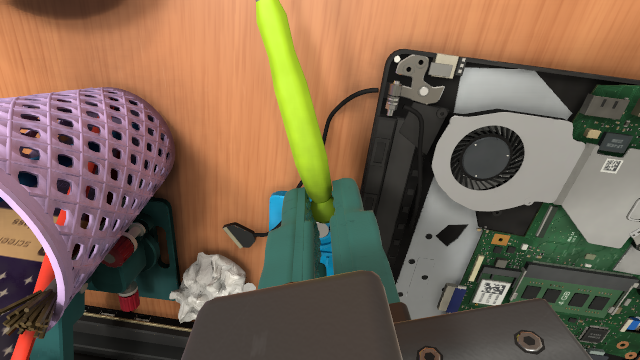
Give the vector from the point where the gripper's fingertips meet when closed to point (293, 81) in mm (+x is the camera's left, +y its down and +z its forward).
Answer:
(12, -49, -37)

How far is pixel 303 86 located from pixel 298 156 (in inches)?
1.09

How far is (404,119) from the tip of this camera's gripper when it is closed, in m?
0.07

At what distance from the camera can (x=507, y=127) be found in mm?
178

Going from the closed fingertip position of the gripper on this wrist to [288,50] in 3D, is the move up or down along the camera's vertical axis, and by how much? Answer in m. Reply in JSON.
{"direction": "up", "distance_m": 0.059}

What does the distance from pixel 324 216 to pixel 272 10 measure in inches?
3.28

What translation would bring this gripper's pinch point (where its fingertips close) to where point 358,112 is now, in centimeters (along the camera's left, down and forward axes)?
(-2.0, -5.3, 4.1)

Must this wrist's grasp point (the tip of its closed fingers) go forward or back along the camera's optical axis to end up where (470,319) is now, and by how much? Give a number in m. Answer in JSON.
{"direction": "back", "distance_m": 0.092}

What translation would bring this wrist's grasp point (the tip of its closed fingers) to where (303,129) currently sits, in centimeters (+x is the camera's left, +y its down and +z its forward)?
(0.9, -3.3, -2.9)

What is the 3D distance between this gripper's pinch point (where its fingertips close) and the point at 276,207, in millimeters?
73

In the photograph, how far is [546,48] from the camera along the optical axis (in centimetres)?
17.6

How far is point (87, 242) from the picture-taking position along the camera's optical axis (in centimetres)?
13.1

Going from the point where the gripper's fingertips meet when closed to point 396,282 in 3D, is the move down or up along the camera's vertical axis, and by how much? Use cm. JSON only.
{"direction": "down", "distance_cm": 6.2}

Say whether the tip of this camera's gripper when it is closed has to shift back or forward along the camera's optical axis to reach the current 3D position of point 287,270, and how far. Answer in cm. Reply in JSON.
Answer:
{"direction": "back", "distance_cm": 5.3}

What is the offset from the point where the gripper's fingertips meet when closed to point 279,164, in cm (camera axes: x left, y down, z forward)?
(2.9, -2.3, 6.0)

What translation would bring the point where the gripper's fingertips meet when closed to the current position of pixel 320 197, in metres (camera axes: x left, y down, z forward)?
(0.002, -0.006, -0.013)

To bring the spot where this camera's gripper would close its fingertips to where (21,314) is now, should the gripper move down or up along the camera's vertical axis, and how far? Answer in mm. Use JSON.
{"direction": "down", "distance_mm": 33}

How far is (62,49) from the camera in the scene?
0.20 meters

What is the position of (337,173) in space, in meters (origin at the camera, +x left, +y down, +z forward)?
(-0.011, -0.004, 0.217)
